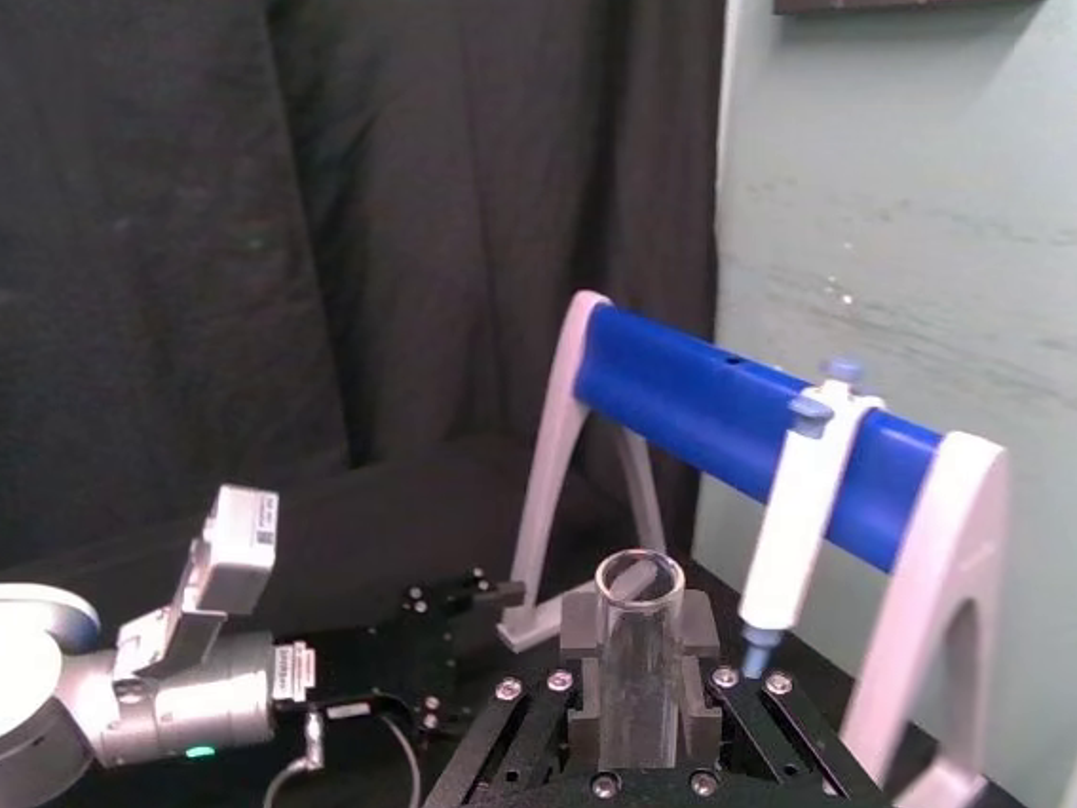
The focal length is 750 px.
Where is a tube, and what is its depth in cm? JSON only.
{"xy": [641, 582], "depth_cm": 14.7}
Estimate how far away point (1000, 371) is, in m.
0.714
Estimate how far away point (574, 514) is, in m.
0.772
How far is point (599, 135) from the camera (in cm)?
86.2
